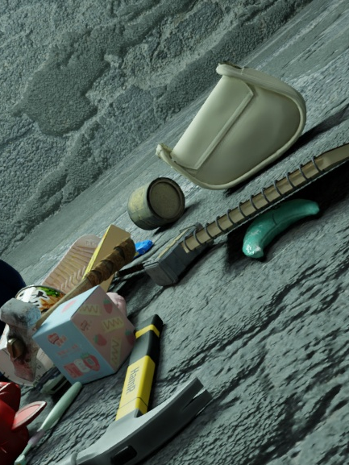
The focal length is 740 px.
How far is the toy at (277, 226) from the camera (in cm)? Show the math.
Edges: (244, 254), (311, 200)
True span: about 10.8 cm
Span in the image = sqrt((311 - 244)^2 + (254 - 200)^2) = 86 px
Distance = focal length * true span / span in the image = 740 * 10.8 / 86 = 92.9 cm
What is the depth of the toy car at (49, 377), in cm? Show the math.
Edges: (34, 388), (58, 369)
True span: about 4.4 cm
Span in the image = sqrt((58 - 34)^2 + (388 - 369)^2) = 31 px
Distance = focal length * true span / span in the image = 740 * 4.4 / 31 = 105.0 cm
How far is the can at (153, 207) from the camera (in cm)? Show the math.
Edges: (127, 204), (185, 204)
True span: about 11.2 cm
Span in the image = 185 - 127 = 58 px
Distance = focal length * true span / span in the image = 740 * 11.2 / 58 = 142.9 cm
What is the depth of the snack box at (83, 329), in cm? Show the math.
Edges: (45, 353), (115, 293)
True span: about 12.2 cm
Span in the image = sqrt((115 - 45)^2 + (353 - 293)^2) = 92 px
Distance = focal length * true span / span in the image = 740 * 12.2 / 92 = 98.1 cm
